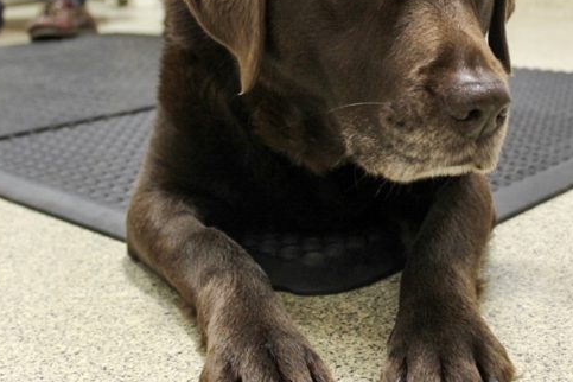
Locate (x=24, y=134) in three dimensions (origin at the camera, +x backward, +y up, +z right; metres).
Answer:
(-2.00, 0.13, -0.60)

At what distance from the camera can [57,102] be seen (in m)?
2.32

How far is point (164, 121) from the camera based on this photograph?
1.25 metres

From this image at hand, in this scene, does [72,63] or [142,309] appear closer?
[142,309]

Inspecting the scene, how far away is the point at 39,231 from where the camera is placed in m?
1.42

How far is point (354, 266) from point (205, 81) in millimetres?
329

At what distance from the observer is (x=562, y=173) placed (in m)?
1.55

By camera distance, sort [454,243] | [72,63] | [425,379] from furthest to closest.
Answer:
[72,63], [454,243], [425,379]

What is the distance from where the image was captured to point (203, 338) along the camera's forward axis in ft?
3.21

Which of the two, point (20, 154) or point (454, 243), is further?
point (20, 154)

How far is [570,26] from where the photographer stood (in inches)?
131

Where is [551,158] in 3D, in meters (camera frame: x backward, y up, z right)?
(-1.64, 0.06, 0.51)

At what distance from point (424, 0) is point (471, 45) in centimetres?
9

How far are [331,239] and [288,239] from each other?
62mm

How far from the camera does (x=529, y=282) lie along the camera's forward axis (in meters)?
1.13

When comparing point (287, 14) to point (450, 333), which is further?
point (287, 14)

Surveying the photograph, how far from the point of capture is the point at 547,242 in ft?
4.19

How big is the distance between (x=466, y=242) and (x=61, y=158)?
39.5 inches

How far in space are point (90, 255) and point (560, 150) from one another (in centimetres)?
94

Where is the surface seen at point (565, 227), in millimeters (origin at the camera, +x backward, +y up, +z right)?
(-1337, -57, 438)

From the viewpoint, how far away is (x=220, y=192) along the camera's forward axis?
3.94ft

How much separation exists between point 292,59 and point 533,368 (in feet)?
1.52

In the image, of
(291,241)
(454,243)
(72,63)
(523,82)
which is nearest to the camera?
(454,243)
